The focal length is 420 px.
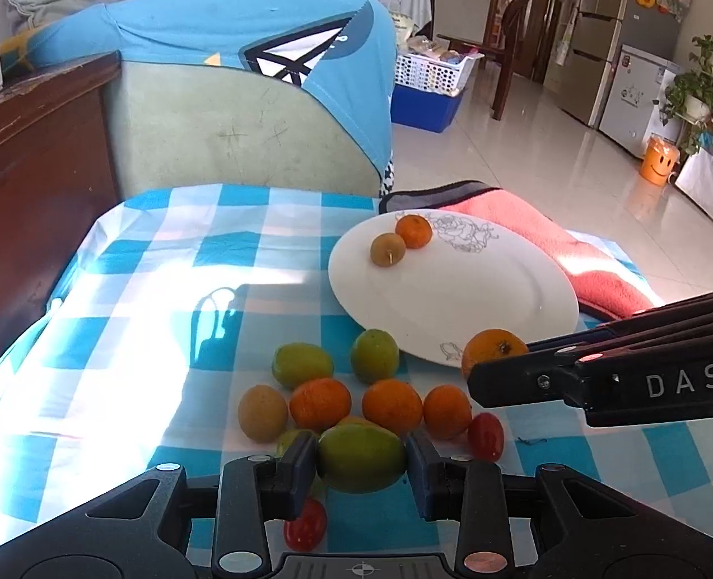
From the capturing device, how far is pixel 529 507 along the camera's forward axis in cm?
8.3

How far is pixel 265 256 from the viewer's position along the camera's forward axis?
0.357 meters

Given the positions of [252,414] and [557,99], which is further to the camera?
[557,99]

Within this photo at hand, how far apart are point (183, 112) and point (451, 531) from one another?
0.444m

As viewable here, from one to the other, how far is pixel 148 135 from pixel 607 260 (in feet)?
1.616

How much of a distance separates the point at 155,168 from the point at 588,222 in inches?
52.61

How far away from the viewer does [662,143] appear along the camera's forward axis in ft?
5.800

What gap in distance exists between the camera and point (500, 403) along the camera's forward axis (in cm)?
14.6

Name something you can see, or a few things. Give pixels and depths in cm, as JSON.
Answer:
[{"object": "white plate", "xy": [475, 305], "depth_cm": 31.4}, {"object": "brownish-green fruit", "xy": [387, 249], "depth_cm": 33.1}, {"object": "blue-covered cushion", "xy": [251, 65], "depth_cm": 36.8}, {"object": "blue checked cloth", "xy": [139, 311], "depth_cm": 29.1}, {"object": "green fruit", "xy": [362, 458], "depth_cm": 13.0}]

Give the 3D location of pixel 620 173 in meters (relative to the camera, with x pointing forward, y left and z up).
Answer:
(1.865, -1.396, 0.667)

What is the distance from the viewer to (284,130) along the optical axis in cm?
41.8

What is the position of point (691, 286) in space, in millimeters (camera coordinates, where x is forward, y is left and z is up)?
(1094, -1141, 51)

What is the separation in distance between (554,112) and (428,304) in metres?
3.125

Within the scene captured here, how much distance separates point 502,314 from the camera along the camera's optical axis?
307mm

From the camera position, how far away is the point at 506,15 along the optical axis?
6.196 feet

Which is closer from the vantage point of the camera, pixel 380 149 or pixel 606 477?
pixel 606 477

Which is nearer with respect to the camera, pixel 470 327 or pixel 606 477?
pixel 606 477

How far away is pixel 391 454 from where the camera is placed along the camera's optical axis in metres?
0.132
